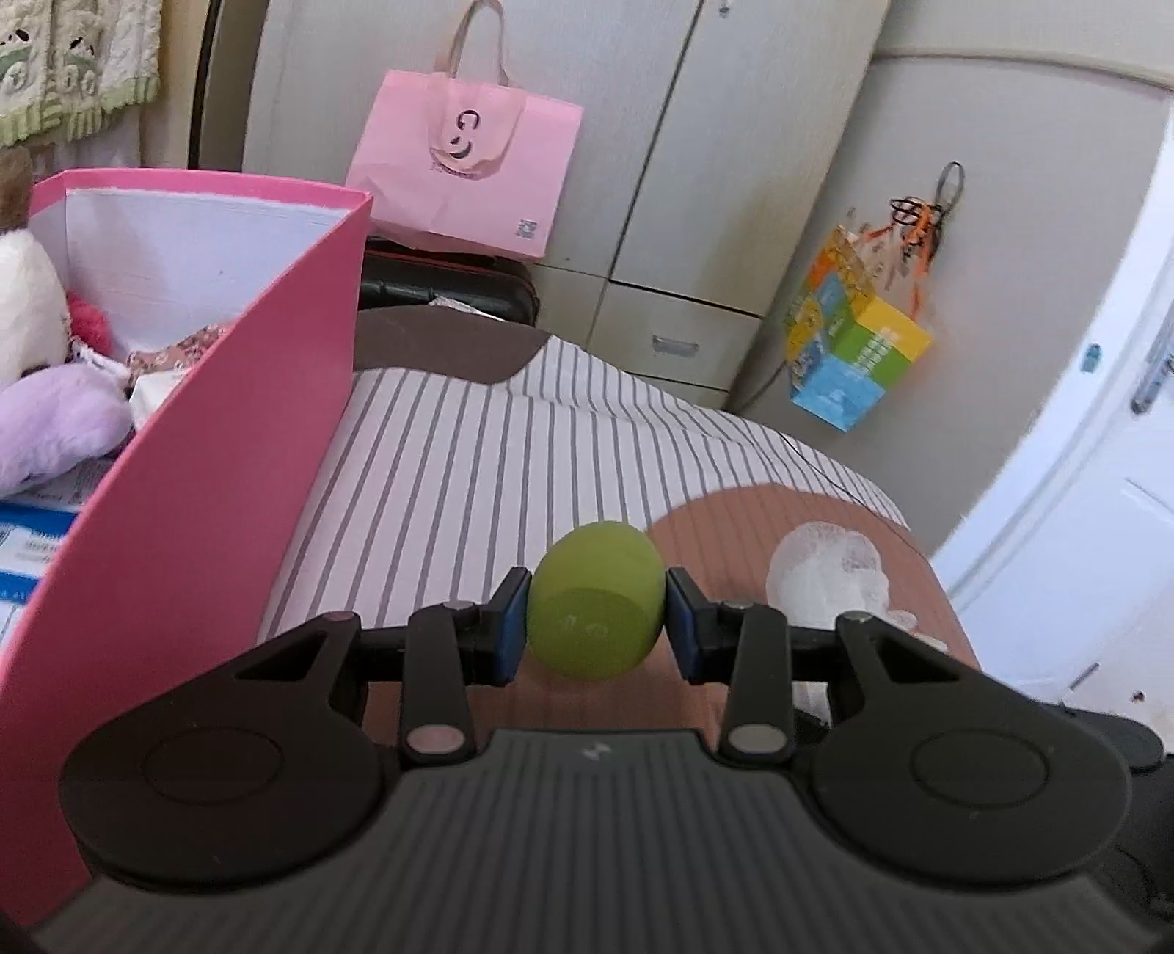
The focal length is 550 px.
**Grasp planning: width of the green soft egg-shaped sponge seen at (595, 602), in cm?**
3.3 cm

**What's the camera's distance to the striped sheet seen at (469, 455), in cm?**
26.6 cm

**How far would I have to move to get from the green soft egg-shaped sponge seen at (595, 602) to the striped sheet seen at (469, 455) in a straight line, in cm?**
15.7 cm

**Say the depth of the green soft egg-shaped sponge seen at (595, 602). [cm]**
12.5 cm

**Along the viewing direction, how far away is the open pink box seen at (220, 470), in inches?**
4.5 in

